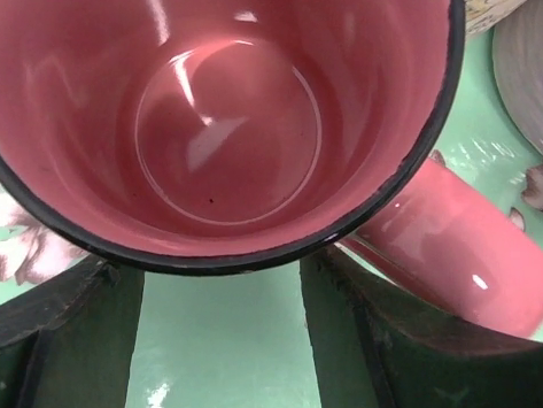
Point (493, 133) lies at roughly 20.2 cm from the camera.
Taking point (28, 54) as the reference, point (253, 344) is farther away by 10.3 cm.
Straight-line distance, point (224, 93) to point (307, 126): 2.5 cm.
Relative to the camera, point (307, 126) sits at a depth of 13.8 cm.
Comparing point (280, 390) and point (224, 93), the more distant object is point (280, 390).
The scene depth at point (18, 287) is 19.1 cm.
As the crow flies, point (493, 133) to point (253, 344) is 12.5 cm.
